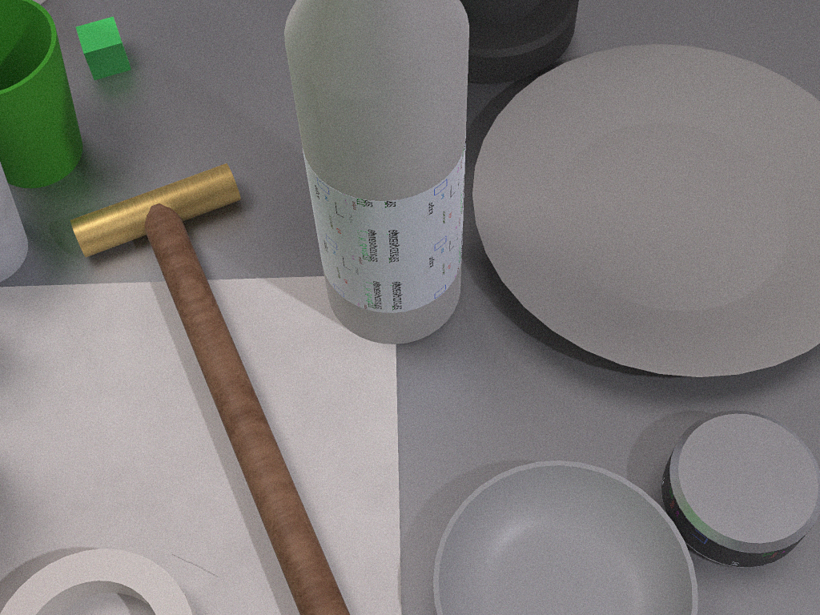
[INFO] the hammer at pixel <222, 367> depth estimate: 66.4 cm
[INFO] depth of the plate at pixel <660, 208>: 74.4 cm
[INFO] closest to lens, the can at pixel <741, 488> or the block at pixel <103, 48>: the can
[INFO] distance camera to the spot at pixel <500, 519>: 62.8 cm
